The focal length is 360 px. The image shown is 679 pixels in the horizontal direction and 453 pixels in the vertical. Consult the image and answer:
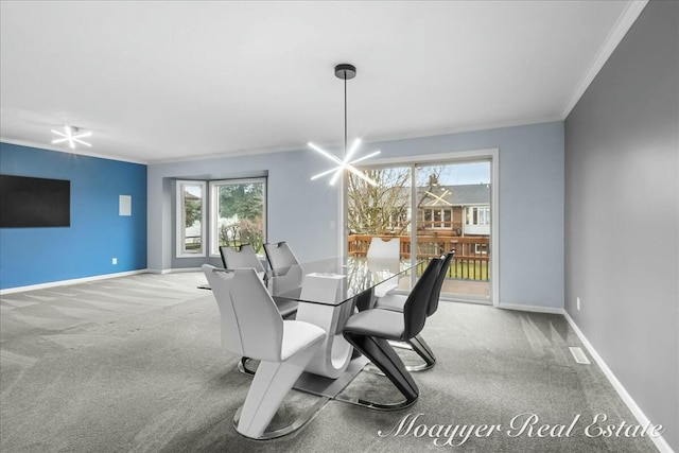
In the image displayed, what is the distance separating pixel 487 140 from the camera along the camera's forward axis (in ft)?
15.5

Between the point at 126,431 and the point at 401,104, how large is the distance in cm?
359

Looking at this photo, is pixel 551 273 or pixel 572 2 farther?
pixel 551 273

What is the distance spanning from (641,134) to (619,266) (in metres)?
0.85

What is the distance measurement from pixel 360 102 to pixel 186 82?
1.70 m

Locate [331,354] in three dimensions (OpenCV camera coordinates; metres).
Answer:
(-0.05, 0.89, 2.51)

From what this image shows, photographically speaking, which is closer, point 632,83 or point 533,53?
point 632,83

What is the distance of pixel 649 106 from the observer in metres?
1.92

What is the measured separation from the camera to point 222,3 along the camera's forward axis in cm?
209

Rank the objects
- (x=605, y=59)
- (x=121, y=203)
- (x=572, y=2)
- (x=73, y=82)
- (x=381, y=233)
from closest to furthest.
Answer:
(x=572, y=2)
(x=605, y=59)
(x=73, y=82)
(x=381, y=233)
(x=121, y=203)

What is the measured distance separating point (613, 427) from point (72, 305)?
570 cm

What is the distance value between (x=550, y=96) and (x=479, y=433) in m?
3.28

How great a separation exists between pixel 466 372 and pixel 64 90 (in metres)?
4.37

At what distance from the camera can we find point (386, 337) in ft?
7.00

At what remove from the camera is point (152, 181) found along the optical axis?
754 cm

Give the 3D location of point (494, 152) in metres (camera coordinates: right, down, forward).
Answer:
(1.99, -0.95, 4.65)

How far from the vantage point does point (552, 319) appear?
407 cm

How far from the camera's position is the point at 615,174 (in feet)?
8.02

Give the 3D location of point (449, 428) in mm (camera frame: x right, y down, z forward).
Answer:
(600, 1101, 1983)

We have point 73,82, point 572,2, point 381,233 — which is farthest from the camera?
point 381,233

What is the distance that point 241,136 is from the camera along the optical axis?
5.42 m

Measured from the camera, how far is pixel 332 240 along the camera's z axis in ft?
18.7

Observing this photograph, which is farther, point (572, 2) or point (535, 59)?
point (535, 59)
